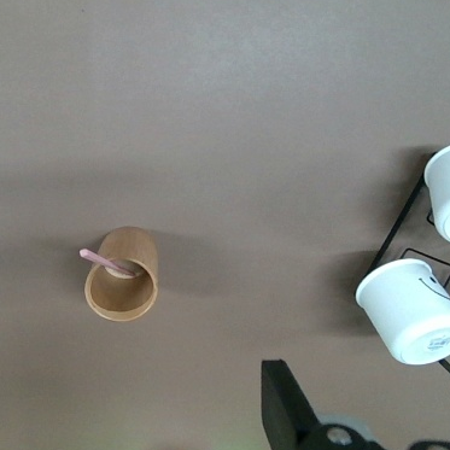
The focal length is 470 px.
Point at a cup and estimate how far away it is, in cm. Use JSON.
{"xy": [421, 326], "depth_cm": 48.6}
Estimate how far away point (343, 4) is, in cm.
57.3
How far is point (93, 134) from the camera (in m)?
0.618
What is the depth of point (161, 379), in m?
0.692
